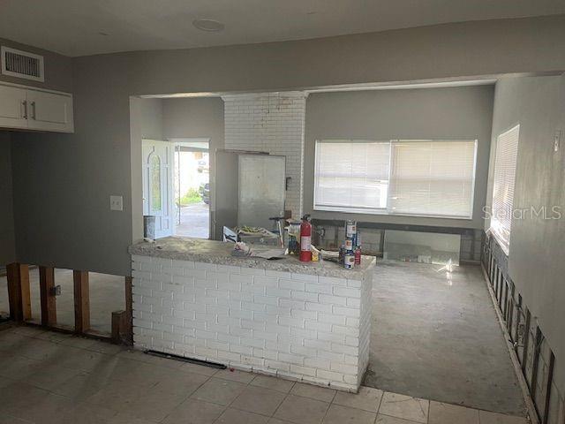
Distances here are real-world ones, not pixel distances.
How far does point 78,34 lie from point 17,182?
1.71m

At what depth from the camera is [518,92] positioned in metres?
4.16

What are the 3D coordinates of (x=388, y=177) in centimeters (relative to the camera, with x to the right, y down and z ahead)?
(179, -59, 705)

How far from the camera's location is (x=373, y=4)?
2244mm

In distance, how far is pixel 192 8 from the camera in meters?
2.36

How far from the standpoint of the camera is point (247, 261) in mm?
3053

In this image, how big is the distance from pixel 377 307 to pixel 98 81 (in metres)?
3.57

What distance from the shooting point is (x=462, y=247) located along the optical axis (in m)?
6.80

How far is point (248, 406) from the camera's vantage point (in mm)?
2688

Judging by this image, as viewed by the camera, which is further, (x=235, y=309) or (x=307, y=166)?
(x=307, y=166)

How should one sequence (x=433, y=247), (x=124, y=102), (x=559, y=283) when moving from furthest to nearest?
(x=433, y=247) > (x=124, y=102) > (x=559, y=283)

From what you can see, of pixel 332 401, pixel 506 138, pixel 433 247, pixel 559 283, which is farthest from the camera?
pixel 433 247

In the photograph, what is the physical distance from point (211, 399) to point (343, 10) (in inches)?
99.7

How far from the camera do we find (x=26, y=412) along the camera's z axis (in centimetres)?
262

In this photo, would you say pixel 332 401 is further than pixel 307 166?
No

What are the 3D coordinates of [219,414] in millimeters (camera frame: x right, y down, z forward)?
(-393, 1260, 2605)

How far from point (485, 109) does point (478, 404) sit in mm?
4976

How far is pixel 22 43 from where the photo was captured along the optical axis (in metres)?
3.14

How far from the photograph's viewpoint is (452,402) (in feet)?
9.21

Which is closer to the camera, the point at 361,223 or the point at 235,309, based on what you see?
the point at 235,309

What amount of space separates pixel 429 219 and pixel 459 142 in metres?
1.31

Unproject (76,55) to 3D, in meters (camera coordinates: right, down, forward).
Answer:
(-1.70, -1.29, 3.45)

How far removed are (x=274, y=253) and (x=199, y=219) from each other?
8.46 m
